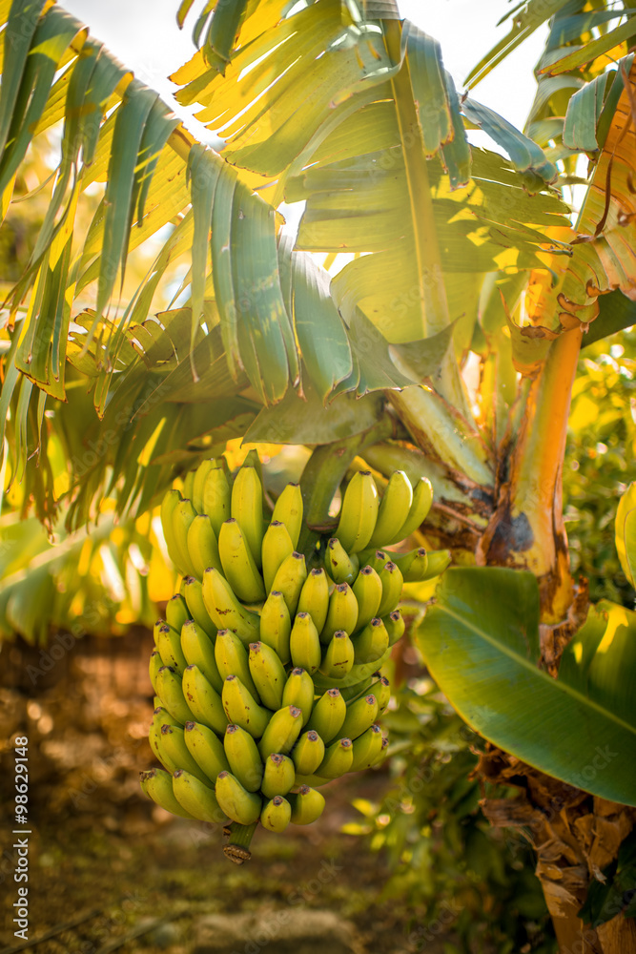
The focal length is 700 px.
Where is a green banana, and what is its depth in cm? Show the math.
Position in the image: (249, 509)
Edges: (244, 466), (257, 569)
Apparent span = sqrt((257 - 244)^2 + (569 - 466)^2) = 104 px
Actual span: about 14.9 cm
Depth = focal length * actual span / apparent span = 700 * 14.9 / 104 = 100.3 cm
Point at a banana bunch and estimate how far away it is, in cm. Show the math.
Position in the image: (276, 646)
Edges: (227, 855), (359, 471)
Apparent span = sqrt((359 - 227)^2 + (855 - 471)^2) = 406 px
Actual span: about 54.5 cm
Depth = focal length * actual span / apparent span = 700 * 54.5 / 406 = 94.0 cm
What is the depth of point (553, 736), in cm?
104.8
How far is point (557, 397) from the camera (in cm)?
118.4
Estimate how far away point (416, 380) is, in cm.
110.9
